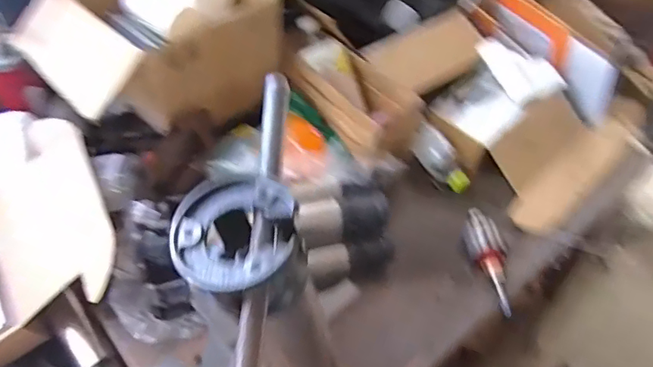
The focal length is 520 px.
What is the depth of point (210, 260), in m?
0.291
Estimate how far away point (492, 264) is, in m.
0.809
